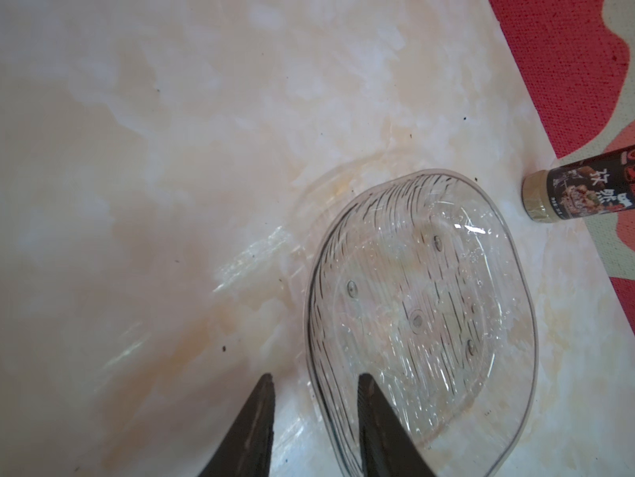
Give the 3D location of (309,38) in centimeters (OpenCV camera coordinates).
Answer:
(-0.4, -9.8, 13.9)

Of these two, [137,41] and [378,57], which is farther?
[378,57]

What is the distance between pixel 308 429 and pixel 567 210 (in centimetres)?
21.4

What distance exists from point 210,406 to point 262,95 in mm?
125

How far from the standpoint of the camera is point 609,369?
0.238 metres

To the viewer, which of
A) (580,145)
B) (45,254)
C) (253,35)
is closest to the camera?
(45,254)

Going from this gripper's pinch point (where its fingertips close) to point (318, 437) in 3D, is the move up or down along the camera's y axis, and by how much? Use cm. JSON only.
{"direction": "down", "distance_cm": 3.3}

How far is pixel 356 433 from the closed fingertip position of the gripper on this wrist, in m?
0.051

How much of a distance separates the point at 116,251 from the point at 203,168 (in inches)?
1.67

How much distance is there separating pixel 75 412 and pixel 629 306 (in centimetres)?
50.2

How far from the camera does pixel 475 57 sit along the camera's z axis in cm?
20.0

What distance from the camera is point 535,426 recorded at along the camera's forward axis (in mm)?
186

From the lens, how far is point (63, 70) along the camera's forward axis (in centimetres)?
9.3

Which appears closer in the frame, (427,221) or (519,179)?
(427,221)

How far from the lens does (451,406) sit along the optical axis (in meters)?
0.153

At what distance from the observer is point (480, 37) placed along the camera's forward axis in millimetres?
206

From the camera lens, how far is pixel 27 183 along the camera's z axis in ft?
0.284

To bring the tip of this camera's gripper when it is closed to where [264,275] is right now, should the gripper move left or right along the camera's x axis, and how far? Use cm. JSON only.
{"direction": "left", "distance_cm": 2.2}

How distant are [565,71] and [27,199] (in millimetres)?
398

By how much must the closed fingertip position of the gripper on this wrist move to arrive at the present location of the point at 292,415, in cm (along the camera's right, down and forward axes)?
(-1.0, 2.2, 2.0)

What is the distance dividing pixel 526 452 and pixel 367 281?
0.164m

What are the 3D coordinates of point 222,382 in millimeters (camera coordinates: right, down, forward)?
(-37, 52, 105)

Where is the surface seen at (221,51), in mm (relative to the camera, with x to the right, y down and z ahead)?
(-43, -78, 118)

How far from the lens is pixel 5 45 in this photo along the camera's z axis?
8.7cm

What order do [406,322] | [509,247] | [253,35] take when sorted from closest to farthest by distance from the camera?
[253,35] < [406,322] < [509,247]

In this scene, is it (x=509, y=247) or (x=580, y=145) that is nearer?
(x=509, y=247)

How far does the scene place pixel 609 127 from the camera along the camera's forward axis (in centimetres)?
25.0
